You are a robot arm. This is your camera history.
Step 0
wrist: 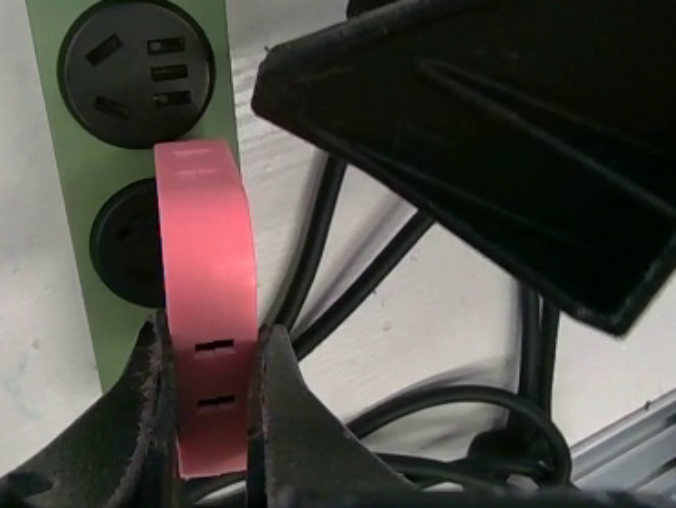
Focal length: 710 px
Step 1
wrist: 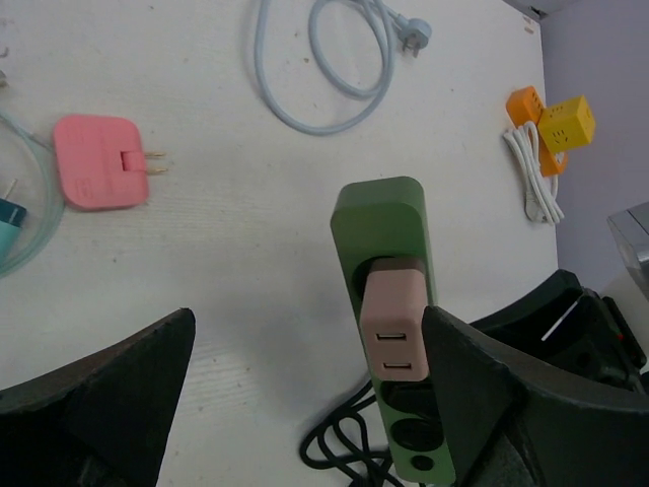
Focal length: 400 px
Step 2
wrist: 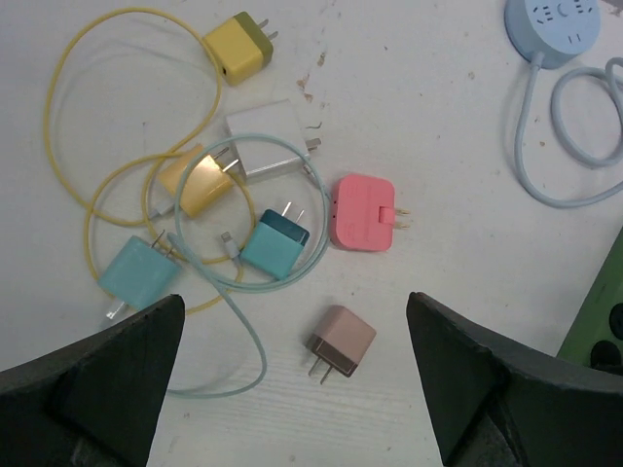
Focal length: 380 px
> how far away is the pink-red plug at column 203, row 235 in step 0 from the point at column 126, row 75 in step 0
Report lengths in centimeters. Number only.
5.6
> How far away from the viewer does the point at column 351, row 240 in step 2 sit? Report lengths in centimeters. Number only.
32.1
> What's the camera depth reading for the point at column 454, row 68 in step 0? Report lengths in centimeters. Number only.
12.2
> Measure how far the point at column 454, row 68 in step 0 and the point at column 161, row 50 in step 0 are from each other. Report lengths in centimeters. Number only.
7.1
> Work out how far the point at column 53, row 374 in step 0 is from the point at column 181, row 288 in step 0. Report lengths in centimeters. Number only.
11.7
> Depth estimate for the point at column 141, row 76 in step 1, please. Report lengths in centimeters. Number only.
31.3
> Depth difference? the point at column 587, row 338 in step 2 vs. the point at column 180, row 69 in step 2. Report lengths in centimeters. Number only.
5.3
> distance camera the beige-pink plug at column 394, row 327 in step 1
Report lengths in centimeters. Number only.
16.1
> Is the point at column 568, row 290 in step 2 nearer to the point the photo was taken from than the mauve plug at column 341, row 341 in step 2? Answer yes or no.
no
